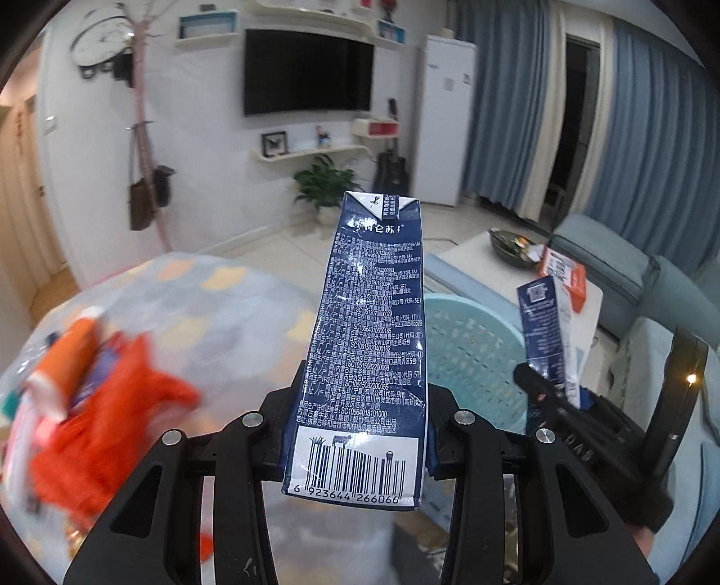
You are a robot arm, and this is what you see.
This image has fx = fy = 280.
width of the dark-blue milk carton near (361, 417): 0.040 m
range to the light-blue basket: 0.428 m
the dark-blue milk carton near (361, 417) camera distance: 0.079 m
